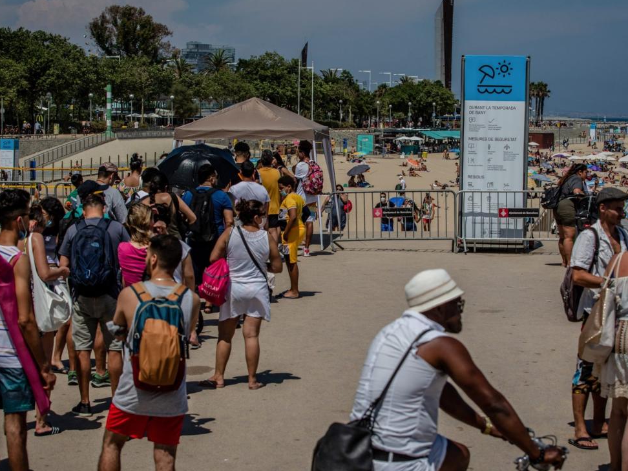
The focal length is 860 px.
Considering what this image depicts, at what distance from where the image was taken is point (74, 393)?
7.48 m

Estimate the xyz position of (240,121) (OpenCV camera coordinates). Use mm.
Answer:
(-1343, -2084, 15898)

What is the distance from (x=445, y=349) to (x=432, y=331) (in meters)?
0.09

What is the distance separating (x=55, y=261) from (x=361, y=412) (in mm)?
4862

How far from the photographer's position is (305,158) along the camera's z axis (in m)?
14.0

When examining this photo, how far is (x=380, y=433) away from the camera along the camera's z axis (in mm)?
3406

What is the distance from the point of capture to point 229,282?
23.9ft

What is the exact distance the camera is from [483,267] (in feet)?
45.9

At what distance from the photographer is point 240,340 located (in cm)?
953

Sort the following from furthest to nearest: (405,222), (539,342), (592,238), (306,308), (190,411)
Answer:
(405,222) > (306,308) > (539,342) > (190,411) > (592,238)

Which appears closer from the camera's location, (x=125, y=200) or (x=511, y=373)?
(x=511, y=373)

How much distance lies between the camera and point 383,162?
71.3 m

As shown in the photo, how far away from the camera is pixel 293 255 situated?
446 inches

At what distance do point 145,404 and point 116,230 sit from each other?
235 centimetres

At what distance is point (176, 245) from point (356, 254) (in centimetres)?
1102

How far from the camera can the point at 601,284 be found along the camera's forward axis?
5.37m

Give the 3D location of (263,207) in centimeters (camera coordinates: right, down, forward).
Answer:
(-46, -25, 795)

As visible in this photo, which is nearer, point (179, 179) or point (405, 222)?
point (179, 179)

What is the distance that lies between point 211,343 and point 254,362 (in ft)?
6.38

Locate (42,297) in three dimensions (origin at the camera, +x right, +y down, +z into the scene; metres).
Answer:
(-2.03, 0.46, 6.53)

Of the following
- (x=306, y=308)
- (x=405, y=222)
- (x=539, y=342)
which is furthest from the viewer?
(x=405, y=222)

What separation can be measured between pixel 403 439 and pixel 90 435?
3.71 m

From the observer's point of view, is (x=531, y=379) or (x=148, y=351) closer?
(x=148, y=351)
